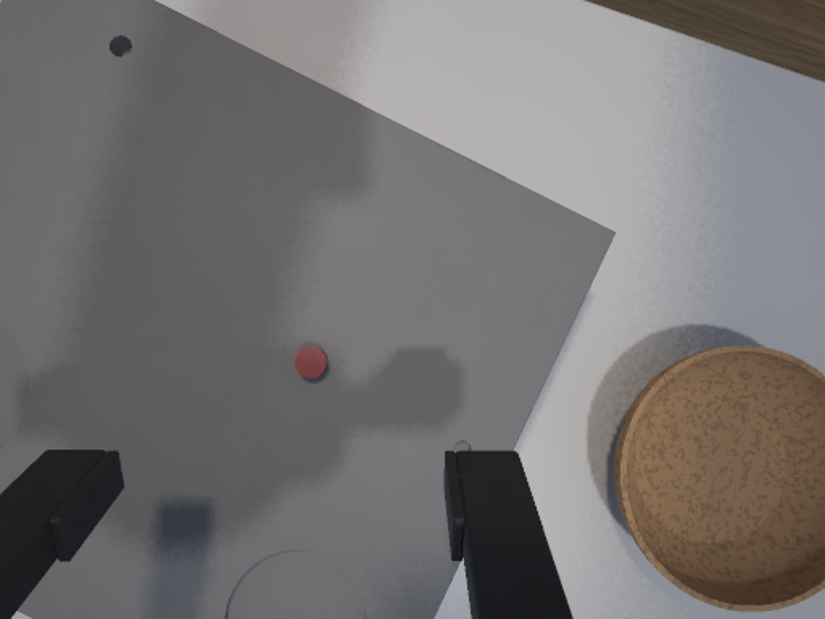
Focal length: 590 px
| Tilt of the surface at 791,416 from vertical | 44° |
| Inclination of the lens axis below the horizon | 85° |
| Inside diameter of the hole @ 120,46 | 0.7 cm |
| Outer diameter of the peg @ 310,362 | 1.0 cm |
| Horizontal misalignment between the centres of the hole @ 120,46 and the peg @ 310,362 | 12.3 cm |
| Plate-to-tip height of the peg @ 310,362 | 0.6 cm |
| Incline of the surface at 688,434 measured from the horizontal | 0° |
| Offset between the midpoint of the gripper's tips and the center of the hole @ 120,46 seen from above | 14.3 cm |
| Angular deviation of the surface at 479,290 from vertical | 90° |
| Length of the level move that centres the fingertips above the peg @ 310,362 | 2.1 cm |
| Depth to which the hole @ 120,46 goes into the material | 0.9 cm |
